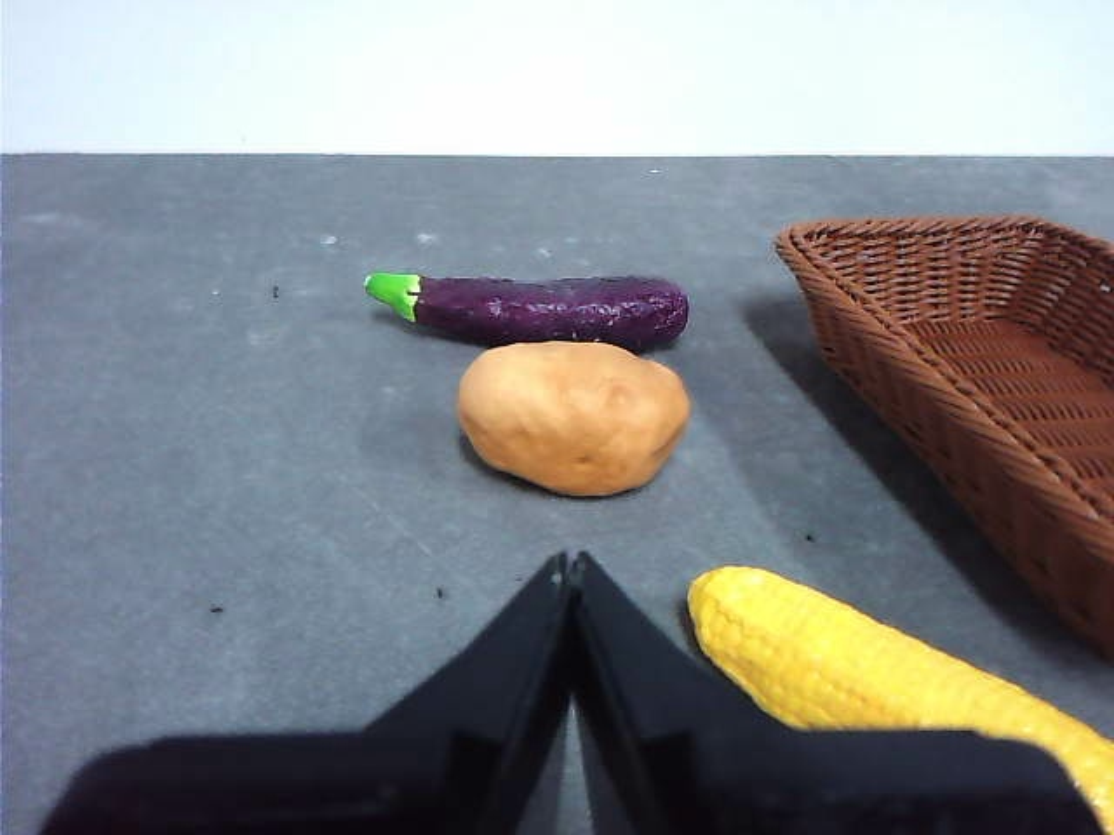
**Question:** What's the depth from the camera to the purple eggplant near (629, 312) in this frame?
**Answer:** It's roughly 41.4 centimeters from the lens.

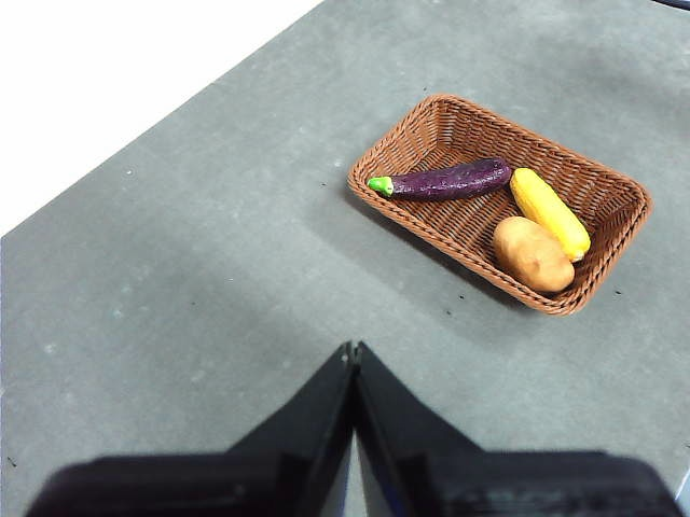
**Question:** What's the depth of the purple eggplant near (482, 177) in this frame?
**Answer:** It's roughly 58.4 centimeters from the lens.

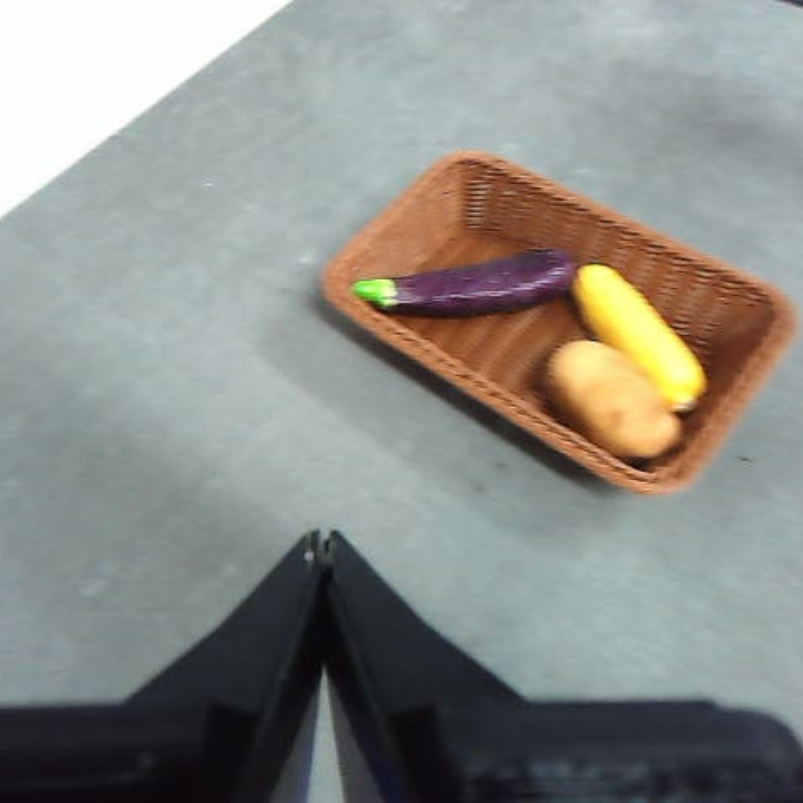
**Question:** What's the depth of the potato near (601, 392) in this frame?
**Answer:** It's roughly 50.3 centimeters from the lens.

